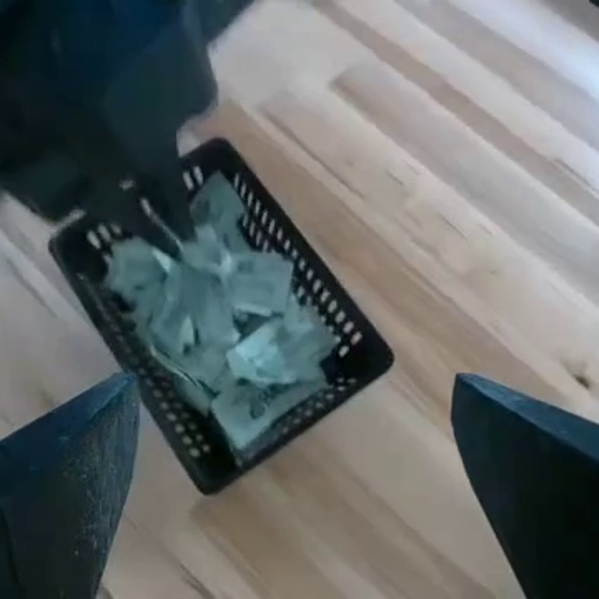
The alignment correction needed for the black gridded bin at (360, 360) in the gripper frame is 45 millimetres right and 73 millimetres down.
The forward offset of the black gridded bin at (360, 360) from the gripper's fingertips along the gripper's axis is 158 millimetres.
